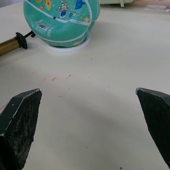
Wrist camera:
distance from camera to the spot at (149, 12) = 18.9in
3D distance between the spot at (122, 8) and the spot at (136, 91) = 20.9in
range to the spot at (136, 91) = 4.1in
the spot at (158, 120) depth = 3.1in
